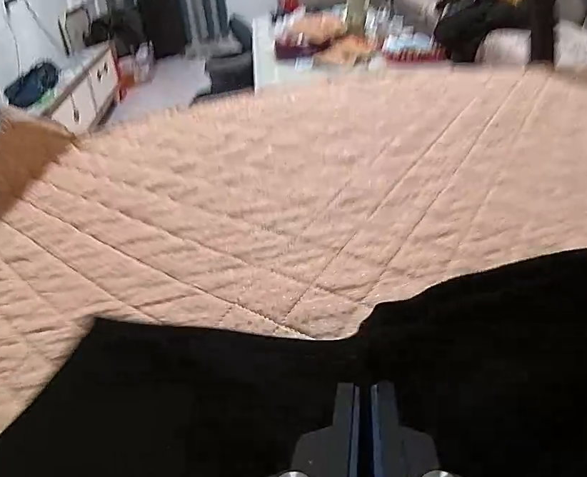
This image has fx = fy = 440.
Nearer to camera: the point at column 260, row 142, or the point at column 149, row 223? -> The point at column 149, row 223.
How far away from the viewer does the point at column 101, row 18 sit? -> Around 2851 millimetres.
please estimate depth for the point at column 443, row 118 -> Around 387 millimetres.
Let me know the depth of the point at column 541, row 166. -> Around 313 millimetres.
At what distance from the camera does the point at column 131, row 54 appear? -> Around 3044 millimetres.
